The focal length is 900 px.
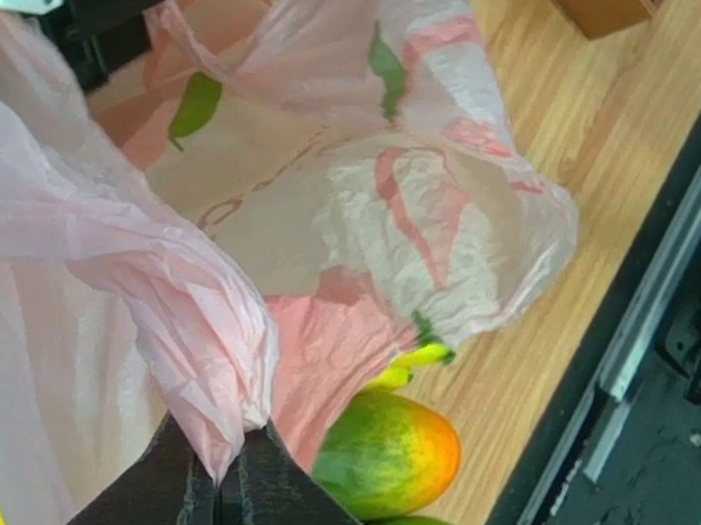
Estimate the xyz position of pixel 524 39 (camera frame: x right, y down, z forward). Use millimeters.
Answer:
(106, -140, 590)

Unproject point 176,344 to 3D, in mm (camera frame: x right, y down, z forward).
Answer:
(-23, 11, 116)

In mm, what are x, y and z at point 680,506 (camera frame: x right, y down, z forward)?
(216, 163, 626)

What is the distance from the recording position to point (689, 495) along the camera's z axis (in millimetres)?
630

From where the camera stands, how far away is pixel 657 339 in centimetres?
62.7

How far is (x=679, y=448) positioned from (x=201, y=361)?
0.58 meters

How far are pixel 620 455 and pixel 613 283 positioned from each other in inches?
4.38

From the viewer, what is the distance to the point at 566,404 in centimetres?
58.9

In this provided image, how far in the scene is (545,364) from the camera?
0.58m

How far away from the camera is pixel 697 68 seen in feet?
2.25

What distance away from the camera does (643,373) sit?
0.62 m

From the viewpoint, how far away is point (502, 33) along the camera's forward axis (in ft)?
1.90

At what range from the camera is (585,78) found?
2.027ft

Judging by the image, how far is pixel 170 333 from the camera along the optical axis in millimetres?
117
